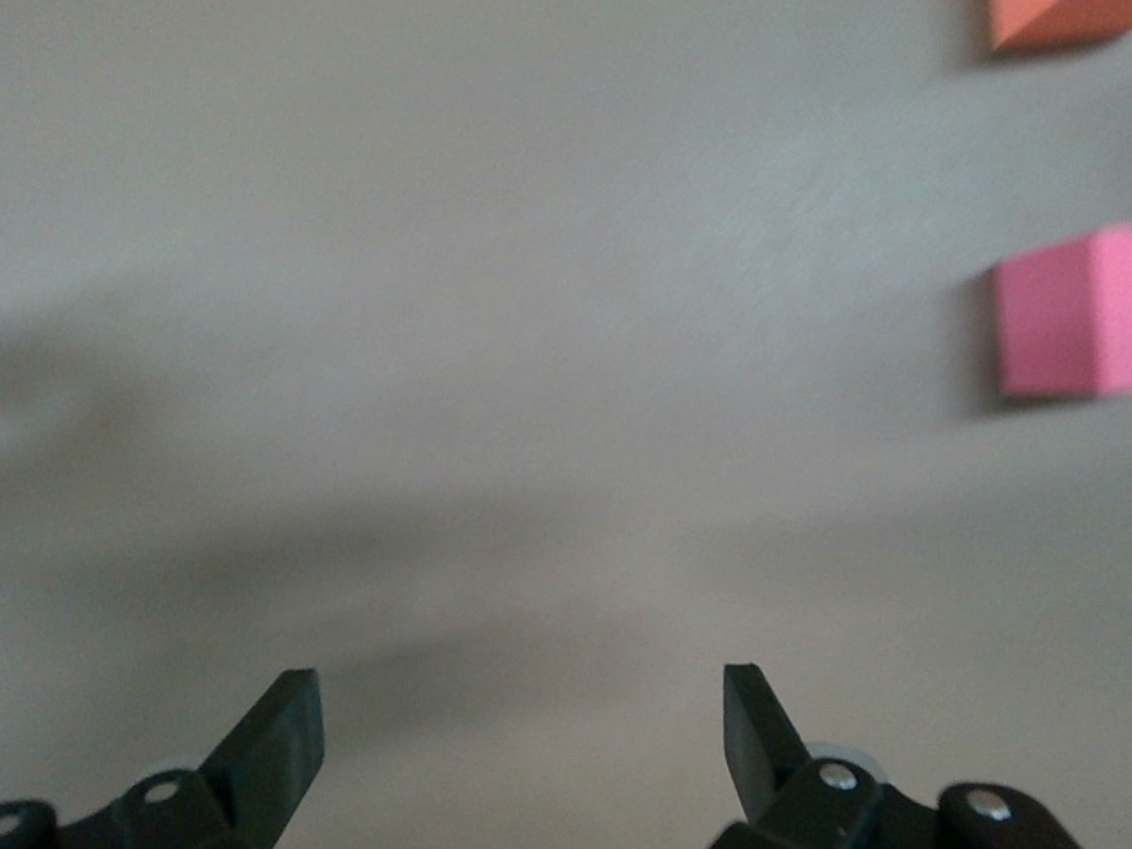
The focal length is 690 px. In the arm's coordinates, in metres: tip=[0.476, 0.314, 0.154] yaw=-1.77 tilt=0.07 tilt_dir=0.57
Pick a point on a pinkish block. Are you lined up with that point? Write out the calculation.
Pinkish block: pixel (1067, 315)
Where the gripper would land: (561, 533)
Gap right in the picture ~ 0.205 m
Gap up in the picture ~ 0.093 m
Picture right, in the arm's axes = (cos(yaw), sin(yaw)) = (cos(-1.77), sin(-1.77)) = (-0.198, -0.980)
Picture up, in the arm's axes = (-sin(yaw), cos(yaw)) = (0.980, -0.198)
Move = gap right * picture right + gap up * picture up = 0.205 * (-0.198, -0.980) + 0.093 * (0.980, -0.198) = (0.051, -0.219) m
Goal = tip + move = (0.476, 0.314) + (0.051, -0.219) = (0.527, 0.095) m
Distance to move = sqrt(0.051**2 + (-0.219)**2) = 0.225 m
Lined up (within 0.02 m)? 0.225 >= 0.02, so no
